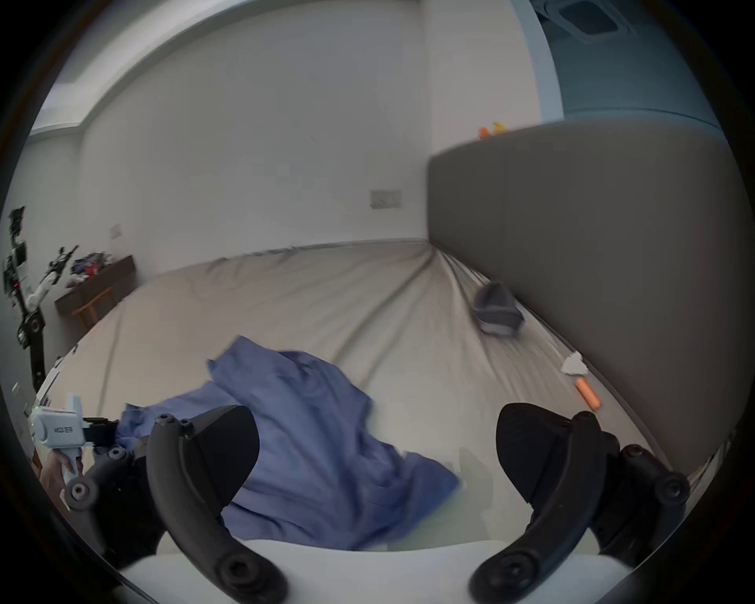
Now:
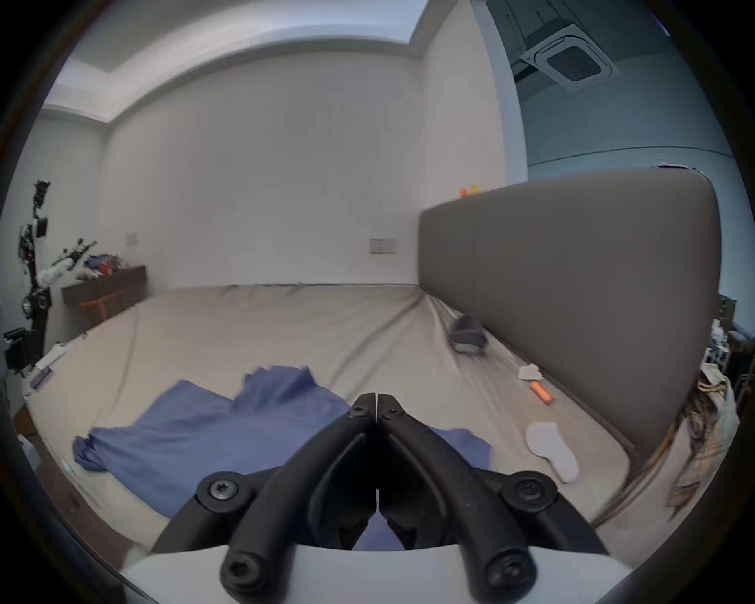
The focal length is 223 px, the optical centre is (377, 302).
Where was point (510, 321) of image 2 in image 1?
[549, 294]
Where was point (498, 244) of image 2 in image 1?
[534, 193]
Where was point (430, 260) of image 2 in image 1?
[441, 213]
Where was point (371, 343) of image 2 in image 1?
[375, 324]
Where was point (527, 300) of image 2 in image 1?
[576, 270]
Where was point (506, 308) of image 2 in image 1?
[544, 276]
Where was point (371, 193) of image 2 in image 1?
[367, 139]
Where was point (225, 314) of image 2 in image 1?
[208, 296]
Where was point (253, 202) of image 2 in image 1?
[234, 164]
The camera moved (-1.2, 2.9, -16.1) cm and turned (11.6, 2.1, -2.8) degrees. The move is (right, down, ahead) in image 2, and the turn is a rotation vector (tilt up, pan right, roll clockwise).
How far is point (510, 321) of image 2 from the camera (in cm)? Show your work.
In image 1: (549, 294)
Lens distortion: too large to triangulate
Estimated depth ≈ 58.5 cm
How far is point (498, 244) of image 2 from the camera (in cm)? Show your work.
In image 1: (534, 193)
Lens distortion: too large to triangulate
Estimated depth ≈ 62.1 cm
